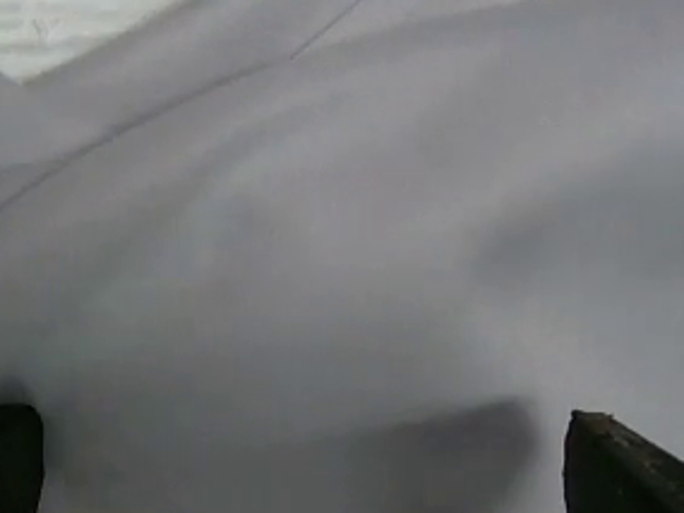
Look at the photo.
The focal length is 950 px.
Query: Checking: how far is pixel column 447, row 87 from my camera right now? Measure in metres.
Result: 0.167 metres
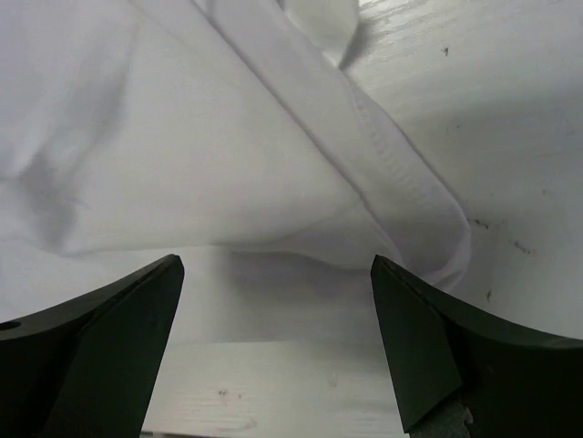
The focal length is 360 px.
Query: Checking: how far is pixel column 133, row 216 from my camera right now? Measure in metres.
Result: 0.194 metres
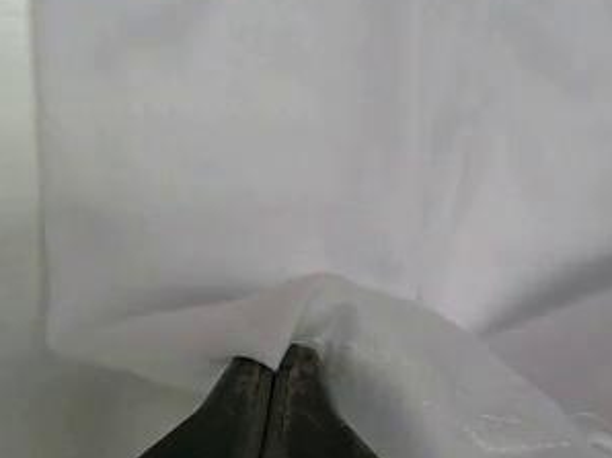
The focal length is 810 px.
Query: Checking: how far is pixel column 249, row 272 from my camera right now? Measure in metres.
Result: 0.240 metres
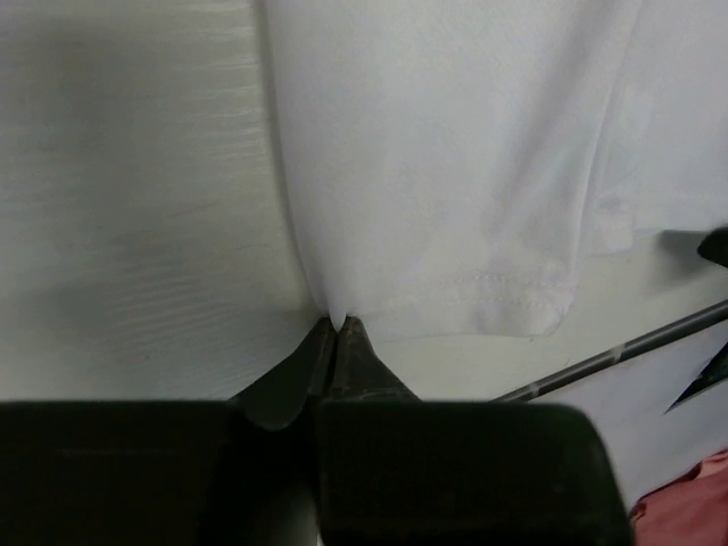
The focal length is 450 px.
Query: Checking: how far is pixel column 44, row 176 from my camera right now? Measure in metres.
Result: 0.090 metres
